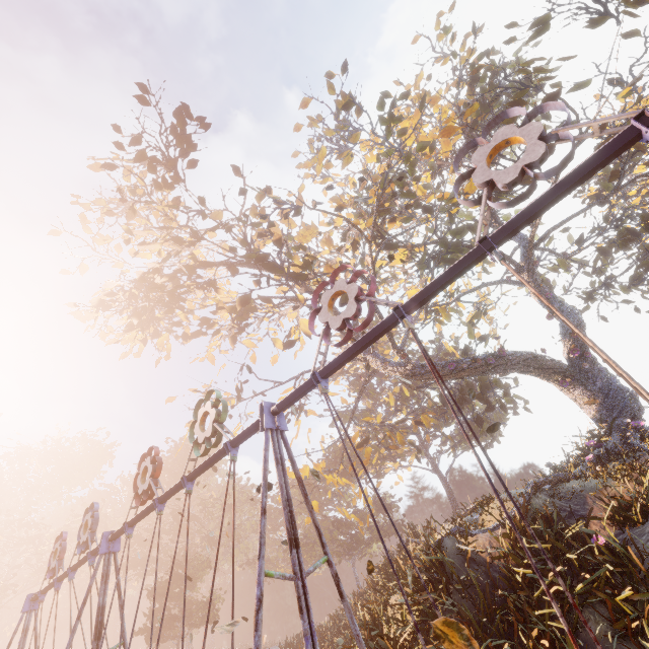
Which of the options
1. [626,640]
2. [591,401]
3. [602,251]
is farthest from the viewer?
[602,251]

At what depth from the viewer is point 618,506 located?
890 centimetres

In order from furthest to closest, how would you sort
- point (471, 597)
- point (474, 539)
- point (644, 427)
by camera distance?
point (644, 427)
point (474, 539)
point (471, 597)

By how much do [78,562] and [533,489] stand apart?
527 inches

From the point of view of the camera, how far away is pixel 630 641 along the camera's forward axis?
612 centimetres

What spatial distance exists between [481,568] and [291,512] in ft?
23.9

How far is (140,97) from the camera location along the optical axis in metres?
13.6

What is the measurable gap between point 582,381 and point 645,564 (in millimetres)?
9392

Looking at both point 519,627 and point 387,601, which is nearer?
point 519,627

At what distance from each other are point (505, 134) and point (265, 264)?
11.7m

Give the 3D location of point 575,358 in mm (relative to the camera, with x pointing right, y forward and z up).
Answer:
(11753, 15195, -1591)

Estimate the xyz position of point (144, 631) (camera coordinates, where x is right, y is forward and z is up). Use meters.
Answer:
(-15.19, 27.39, -25.89)

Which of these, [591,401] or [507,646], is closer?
[507,646]

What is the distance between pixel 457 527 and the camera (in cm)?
946

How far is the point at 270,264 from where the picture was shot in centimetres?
1426

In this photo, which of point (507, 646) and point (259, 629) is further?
point (507, 646)

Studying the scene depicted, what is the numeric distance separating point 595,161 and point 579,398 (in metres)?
15.7

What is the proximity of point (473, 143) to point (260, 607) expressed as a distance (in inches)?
212

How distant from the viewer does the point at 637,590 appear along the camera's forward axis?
21.1 ft

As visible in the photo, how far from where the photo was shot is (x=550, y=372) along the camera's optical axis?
15.1m

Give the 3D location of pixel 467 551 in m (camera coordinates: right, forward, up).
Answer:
(3.75, 8.48, -5.92)

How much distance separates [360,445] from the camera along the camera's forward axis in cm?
2208

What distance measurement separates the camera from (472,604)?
7.68 metres
